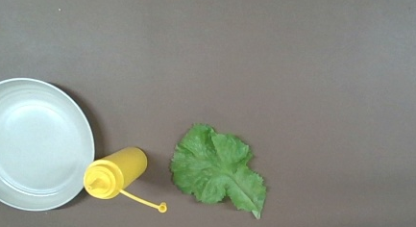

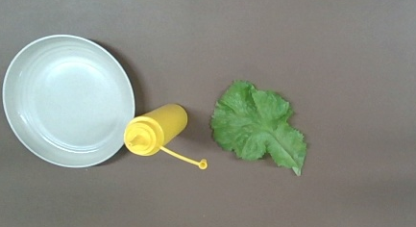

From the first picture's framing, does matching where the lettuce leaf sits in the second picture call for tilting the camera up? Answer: No
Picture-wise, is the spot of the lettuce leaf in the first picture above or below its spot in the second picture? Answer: Below
